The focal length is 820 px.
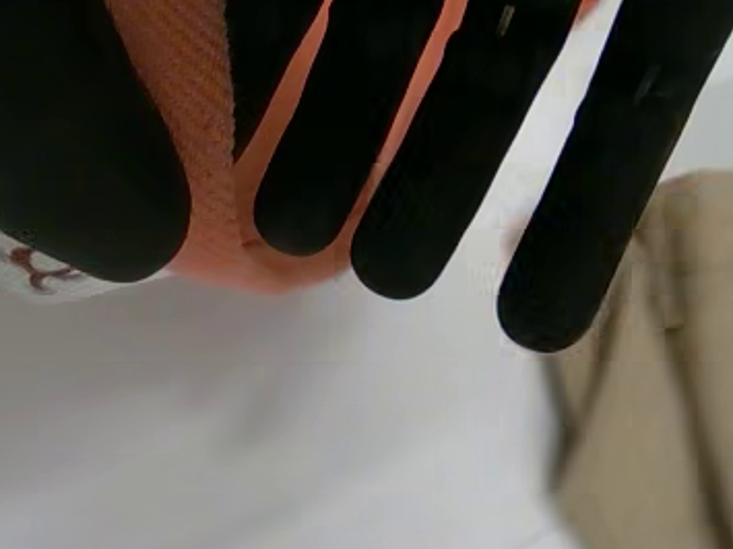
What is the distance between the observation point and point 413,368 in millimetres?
276

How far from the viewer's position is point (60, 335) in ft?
0.673

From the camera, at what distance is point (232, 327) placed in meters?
0.236

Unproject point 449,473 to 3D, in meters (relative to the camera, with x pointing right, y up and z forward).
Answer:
(0.028, -0.068, 0.277)

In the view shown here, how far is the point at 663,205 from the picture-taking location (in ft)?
1.046

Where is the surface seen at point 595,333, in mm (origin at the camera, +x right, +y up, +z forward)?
(83, -22, 305)

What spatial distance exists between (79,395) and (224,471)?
0.047 meters

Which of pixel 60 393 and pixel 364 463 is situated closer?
pixel 60 393

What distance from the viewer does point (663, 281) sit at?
31.1 cm

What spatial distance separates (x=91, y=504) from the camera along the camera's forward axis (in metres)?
0.203

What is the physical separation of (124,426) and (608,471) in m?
0.175

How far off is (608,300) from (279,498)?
0.147 metres

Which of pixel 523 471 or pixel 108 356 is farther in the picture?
pixel 523 471

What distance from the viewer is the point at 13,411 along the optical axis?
0.639ft

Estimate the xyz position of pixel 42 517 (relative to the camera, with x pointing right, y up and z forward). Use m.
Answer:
(-0.081, -0.061, 0.195)

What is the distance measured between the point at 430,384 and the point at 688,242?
113 mm

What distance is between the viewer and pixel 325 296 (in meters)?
0.259

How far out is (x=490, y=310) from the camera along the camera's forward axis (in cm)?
30.3

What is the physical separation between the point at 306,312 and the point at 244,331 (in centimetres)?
2.4

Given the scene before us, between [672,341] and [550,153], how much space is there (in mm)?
89
